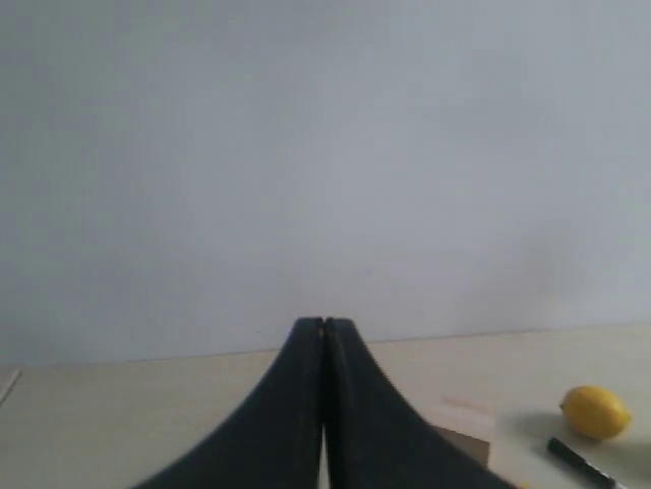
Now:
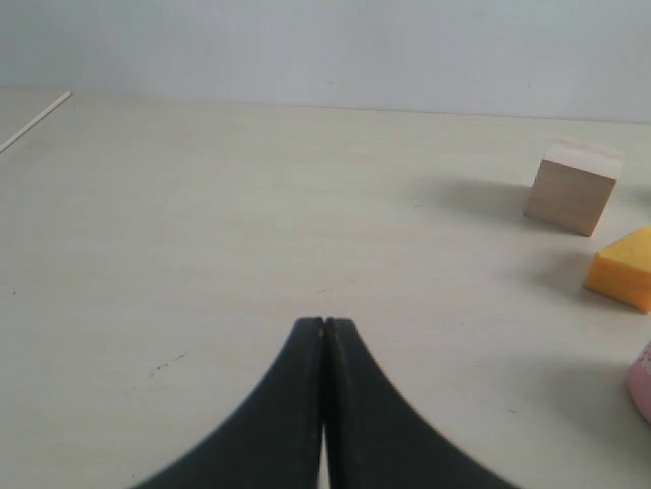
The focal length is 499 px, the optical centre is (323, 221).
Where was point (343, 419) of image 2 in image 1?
on the gripper
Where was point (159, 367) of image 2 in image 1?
out of view
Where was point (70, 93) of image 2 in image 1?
[20, 370]
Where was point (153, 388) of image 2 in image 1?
out of view
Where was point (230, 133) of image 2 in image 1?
[173, 401]
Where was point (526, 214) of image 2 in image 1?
hidden
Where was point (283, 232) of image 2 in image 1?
out of view
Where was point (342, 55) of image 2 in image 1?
[267, 311]
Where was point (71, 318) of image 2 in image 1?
out of view
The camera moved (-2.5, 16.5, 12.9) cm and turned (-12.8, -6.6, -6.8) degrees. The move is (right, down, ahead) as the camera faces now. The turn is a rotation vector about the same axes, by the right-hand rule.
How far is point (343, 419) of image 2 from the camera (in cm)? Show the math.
Match in image 1: it moves with the camera, so can't triangulate
Depth by eye ≈ 7.6 cm
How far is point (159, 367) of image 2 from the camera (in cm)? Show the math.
Match in image 1: out of view, so can't triangulate
Depth by eye ≈ 32.0 cm
